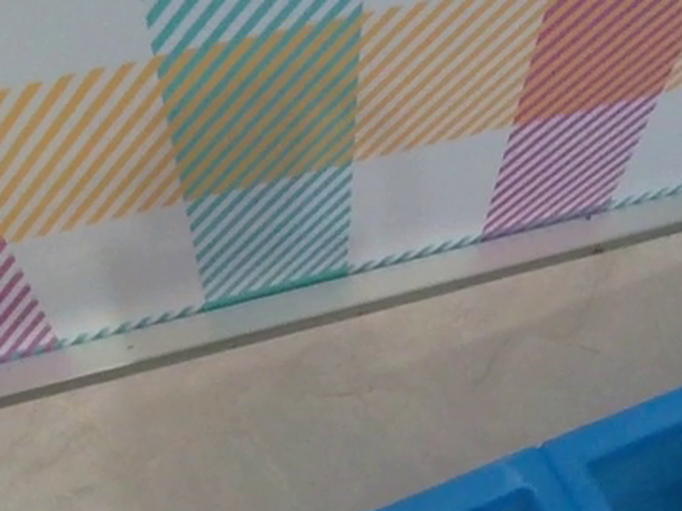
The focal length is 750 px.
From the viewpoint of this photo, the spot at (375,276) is 456 mm away.
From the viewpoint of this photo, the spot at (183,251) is 392 mm away.
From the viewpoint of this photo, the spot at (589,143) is 438 mm away.
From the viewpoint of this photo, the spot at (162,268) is 398 mm away.
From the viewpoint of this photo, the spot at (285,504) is 356 mm away.
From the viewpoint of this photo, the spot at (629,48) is 387 mm away.
